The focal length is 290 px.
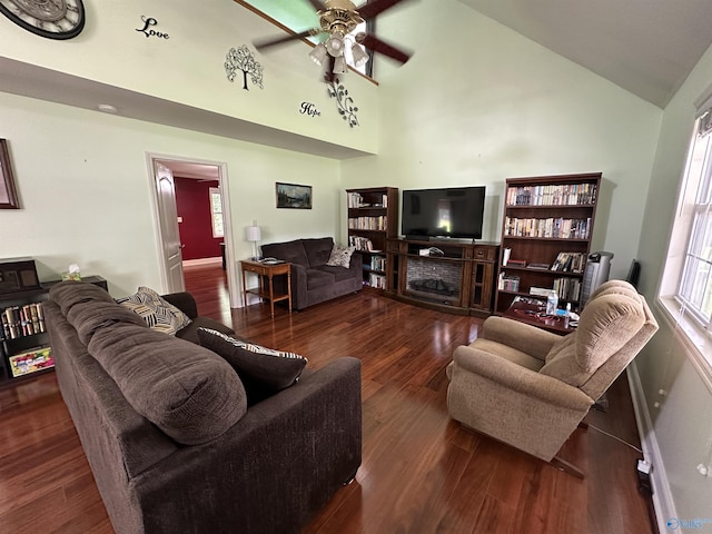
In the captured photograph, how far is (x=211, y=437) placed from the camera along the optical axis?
88 cm

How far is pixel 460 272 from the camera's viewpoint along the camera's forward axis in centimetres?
407

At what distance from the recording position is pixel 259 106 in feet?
10.6

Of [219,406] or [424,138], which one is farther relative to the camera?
[424,138]

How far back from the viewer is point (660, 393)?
5.61ft

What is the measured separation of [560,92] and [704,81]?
1728mm

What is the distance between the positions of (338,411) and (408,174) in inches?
162

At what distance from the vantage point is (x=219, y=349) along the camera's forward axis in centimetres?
117

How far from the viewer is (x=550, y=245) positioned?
11.4 feet

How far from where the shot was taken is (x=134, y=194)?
322cm

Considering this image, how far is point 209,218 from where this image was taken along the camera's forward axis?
8.02 m

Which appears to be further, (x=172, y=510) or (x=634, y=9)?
(x=634, y=9)

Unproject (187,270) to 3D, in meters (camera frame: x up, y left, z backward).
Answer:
(-0.09, 4.05, -6.94)

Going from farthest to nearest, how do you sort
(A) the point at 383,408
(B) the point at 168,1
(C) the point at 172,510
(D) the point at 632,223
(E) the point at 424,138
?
(E) the point at 424,138 → (D) the point at 632,223 → (B) the point at 168,1 → (A) the point at 383,408 → (C) the point at 172,510

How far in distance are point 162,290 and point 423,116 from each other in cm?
436

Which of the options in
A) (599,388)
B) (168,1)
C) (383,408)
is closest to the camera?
(599,388)

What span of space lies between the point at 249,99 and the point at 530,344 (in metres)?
3.53

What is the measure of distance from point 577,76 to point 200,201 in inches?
318

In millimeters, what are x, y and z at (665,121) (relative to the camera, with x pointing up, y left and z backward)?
(1329, -2837, -2645)

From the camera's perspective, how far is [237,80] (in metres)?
3.01

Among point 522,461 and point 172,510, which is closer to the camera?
point 172,510

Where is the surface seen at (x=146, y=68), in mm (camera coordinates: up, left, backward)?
(1678, 1772, -2441)

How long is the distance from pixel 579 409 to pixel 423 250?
9.83ft
